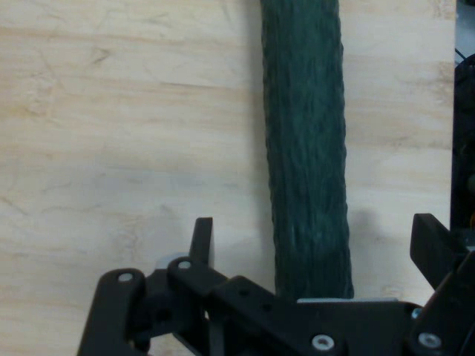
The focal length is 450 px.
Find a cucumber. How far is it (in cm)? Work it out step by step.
Location: (307, 147)
Endpoints: (266, 150), (345, 147)
Apparent size = √((345 − 266)² + (150 − 147)²) = 79 px
Real size ≈ 3.7 cm
Depth = focal length × real size / apparent size = 450 × 3.7 / 79 = 21.1 cm
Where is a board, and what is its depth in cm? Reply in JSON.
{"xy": [111, 111], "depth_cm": 24.2}
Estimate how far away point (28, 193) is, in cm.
23.5
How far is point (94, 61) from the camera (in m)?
0.246
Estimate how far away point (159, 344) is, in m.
0.231
